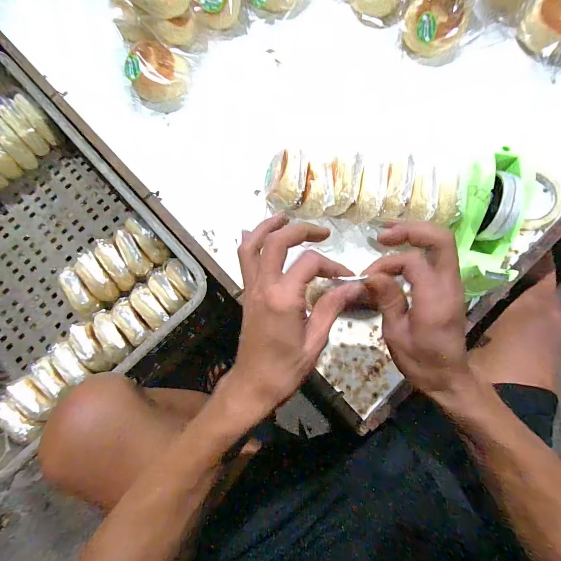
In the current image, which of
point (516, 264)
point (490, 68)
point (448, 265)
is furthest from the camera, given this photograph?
point (490, 68)

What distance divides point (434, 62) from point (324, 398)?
0.58 metres

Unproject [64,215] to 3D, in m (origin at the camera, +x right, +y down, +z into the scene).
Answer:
(-0.450, -0.137, 0.630)

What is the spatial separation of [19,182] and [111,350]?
1.484ft

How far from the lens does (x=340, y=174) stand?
39.3 centimetres

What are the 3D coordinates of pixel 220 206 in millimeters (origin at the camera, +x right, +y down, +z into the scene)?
(-96, -119, 483)

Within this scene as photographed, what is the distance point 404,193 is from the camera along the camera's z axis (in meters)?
0.39

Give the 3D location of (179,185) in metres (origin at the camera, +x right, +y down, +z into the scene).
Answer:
(-0.163, -0.154, 0.486)

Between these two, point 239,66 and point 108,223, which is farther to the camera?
point 108,223

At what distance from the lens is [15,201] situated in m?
0.62

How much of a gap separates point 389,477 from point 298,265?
1.078 feet

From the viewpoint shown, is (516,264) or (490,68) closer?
(516,264)

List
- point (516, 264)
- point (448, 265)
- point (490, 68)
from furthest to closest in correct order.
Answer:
point (490, 68)
point (516, 264)
point (448, 265)

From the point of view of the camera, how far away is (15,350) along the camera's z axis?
575 millimetres

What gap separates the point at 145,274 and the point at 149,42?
1.192ft

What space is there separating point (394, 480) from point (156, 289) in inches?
17.51

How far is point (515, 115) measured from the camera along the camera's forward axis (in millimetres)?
506

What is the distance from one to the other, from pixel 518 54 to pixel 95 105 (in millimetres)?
719

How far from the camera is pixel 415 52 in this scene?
1.657ft

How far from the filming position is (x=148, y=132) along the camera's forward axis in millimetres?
494

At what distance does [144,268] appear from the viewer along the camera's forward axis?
0.53 metres

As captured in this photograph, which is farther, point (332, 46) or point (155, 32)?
point (332, 46)

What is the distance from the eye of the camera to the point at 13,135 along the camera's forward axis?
1.905 ft
